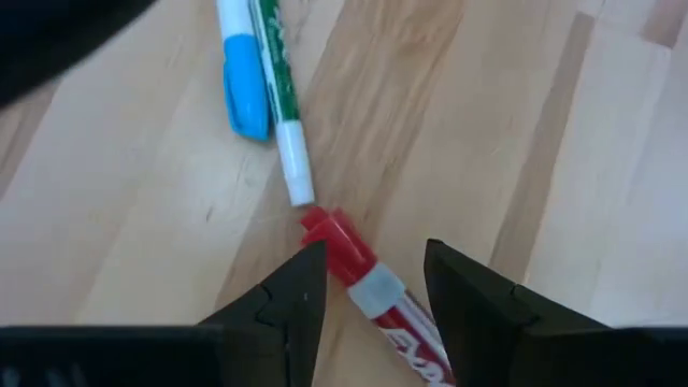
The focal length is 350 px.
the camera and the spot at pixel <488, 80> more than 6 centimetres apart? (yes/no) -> Yes
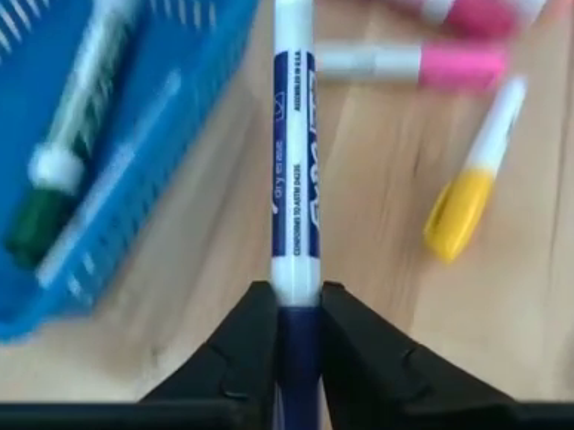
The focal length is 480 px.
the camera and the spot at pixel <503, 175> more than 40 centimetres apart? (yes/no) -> No
